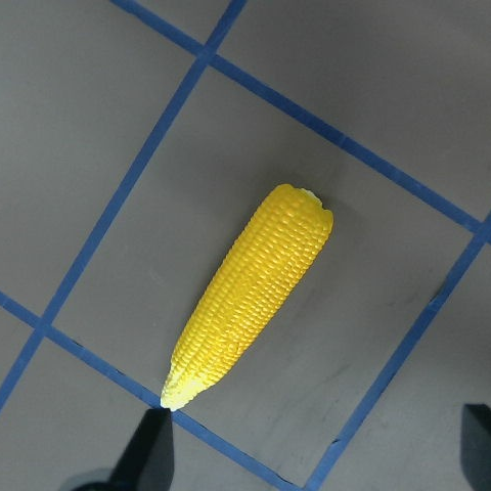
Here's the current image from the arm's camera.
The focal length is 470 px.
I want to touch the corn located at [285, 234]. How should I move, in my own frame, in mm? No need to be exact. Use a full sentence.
The end effector reaches the corn located at [285, 234] with its fingertips after moving 6 mm to the left, 50 mm up and 149 mm forward.
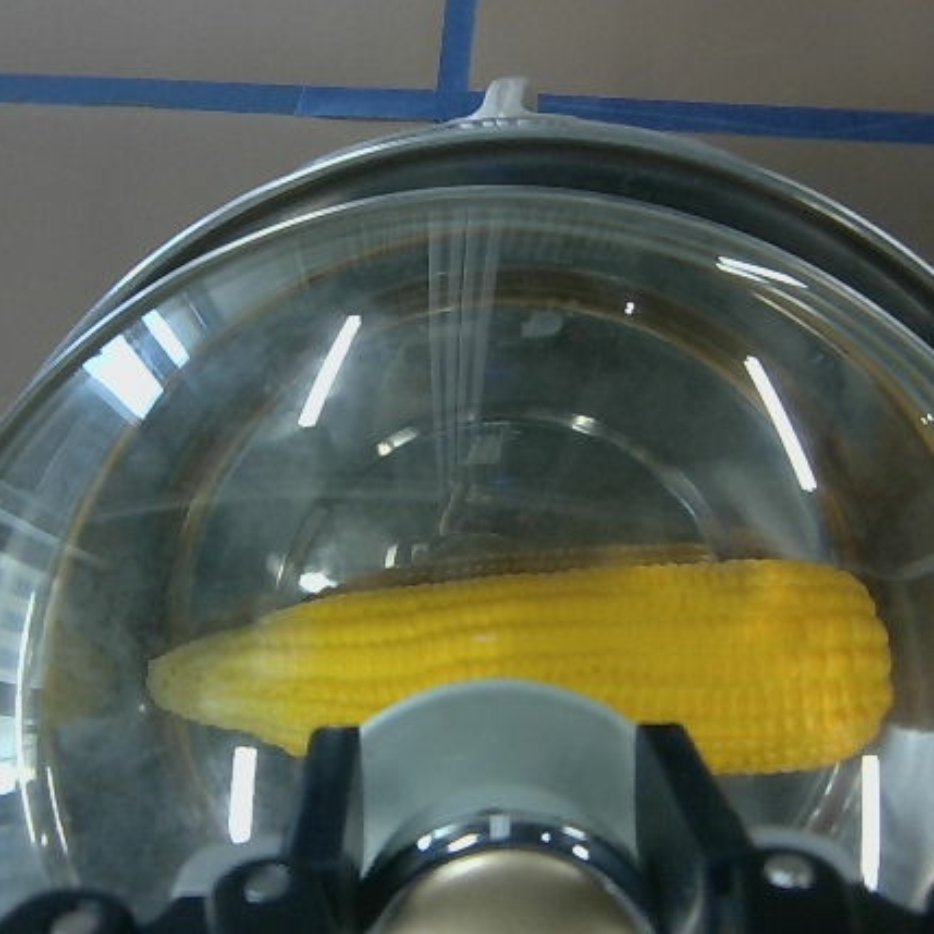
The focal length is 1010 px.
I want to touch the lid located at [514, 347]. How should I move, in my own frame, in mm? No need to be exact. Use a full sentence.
The end effector reaches the lid located at [514, 347] with its fingertips after moving 12 mm to the right, 66 mm up and 103 mm forward.
